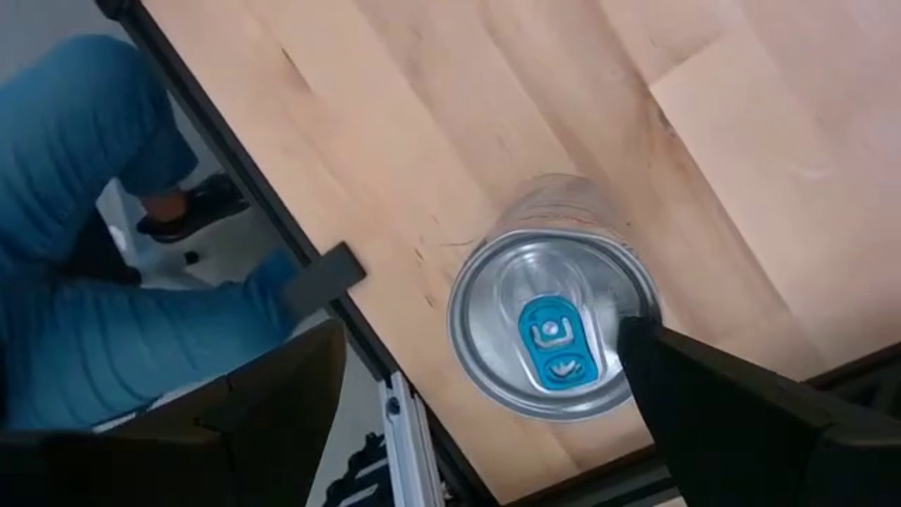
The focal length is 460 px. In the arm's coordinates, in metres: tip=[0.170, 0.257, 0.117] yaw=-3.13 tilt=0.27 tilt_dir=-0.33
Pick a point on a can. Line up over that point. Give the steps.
Can: pixel (552, 280)
Going straight down, the gripper lands at: (495, 321)
Gap right in the image ~ 0.013 m
Gap up in the image ~ 0.012 m
Image right, in the arm's axes = (cos(yaw), sin(yaw)) = (cos(-3.13), sin(-3.13)) = (-1.000, -0.012)
Image up, in the arm's axes = (-sin(yaw), cos(yaw)) = (0.012, -1.000)
Move = gap right * image right + gap up * image up = 0.013 * (-1.000, -0.012) + 0.012 * (0.012, -1.000) = (-0.013, -0.012) m
Target = tip + move = (0.170, 0.257) + (-0.013, -0.012) = (0.157, 0.245) m
Length of the move = sqrt((-0.013)**2 + (-0.012)**2) = 0.018 m
Lined up before the move (within 0.02 m)? 0.018 < 0.02, so yes
